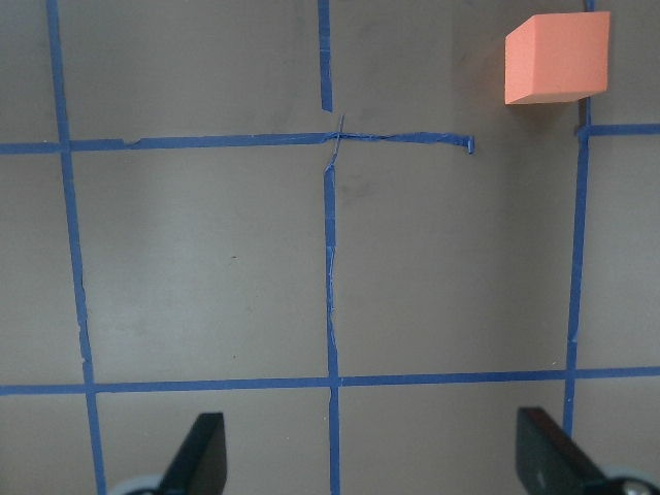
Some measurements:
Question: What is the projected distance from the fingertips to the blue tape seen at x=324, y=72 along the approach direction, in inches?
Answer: 12 in

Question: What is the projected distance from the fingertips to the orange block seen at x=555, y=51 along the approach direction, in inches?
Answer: 9 in

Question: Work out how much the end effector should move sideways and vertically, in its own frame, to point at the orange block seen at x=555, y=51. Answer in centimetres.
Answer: right 16 cm / up 19 cm

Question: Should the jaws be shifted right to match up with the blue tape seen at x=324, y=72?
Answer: no

